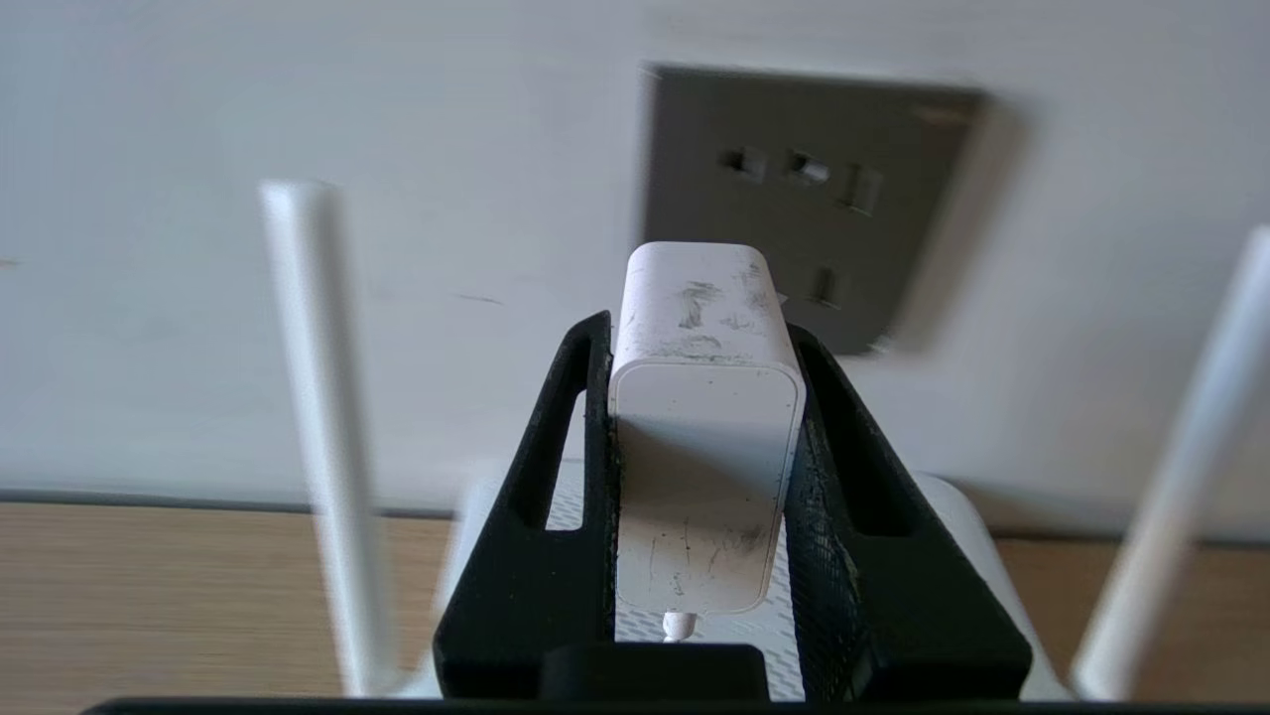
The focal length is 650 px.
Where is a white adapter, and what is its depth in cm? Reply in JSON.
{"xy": [705, 437], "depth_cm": 10.0}
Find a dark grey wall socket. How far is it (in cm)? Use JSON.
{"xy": [804, 199], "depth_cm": 18.5}
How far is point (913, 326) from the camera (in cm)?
22.7
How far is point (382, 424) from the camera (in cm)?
25.6
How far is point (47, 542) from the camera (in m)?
0.28
